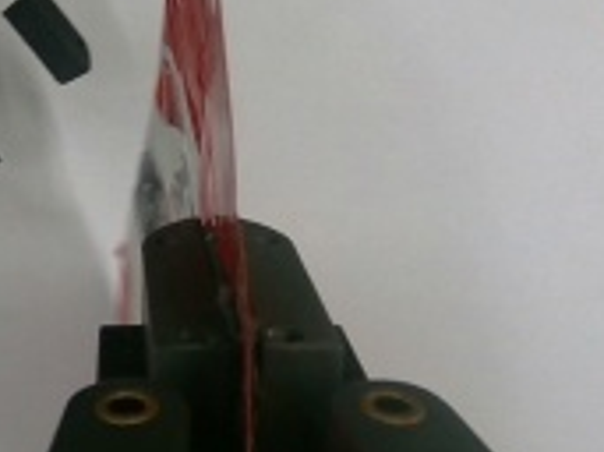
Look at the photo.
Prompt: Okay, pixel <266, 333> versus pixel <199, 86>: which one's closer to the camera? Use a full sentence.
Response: Comparing pixel <266, 333> and pixel <199, 86>, the smaller distance from the camera belongs to pixel <266, 333>.

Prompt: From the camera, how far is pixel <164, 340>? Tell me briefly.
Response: The range from the camera to pixel <164, 340> is 8cm.

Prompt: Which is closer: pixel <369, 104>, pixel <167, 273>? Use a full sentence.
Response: When pixel <369, 104> and pixel <167, 273> are compared by distance to the camera, the closer is pixel <167, 273>.

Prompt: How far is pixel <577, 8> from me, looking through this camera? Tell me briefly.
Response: The camera sees pixel <577, 8> at a depth of 47cm.

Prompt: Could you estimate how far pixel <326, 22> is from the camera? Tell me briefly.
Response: The picture puts pixel <326, 22> at a depth of 42cm.

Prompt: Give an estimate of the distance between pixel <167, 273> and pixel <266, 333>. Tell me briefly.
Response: The straight-line distance between pixel <167, 273> and pixel <266, 333> is 2cm.

